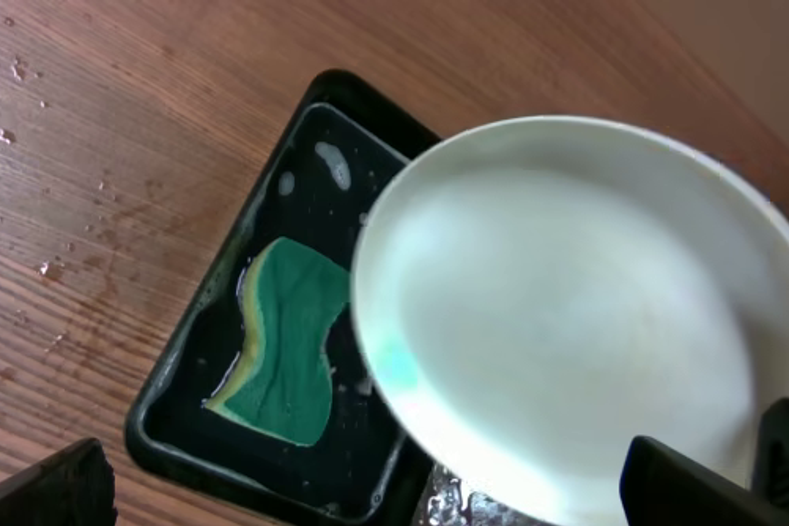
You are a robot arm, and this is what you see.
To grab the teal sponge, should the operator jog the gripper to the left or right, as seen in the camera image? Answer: left
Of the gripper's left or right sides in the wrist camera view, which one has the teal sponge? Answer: left
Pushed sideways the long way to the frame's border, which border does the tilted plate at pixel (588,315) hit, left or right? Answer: left
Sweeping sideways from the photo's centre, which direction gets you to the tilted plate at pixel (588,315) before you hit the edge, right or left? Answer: right
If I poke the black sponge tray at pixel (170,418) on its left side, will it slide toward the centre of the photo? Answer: yes
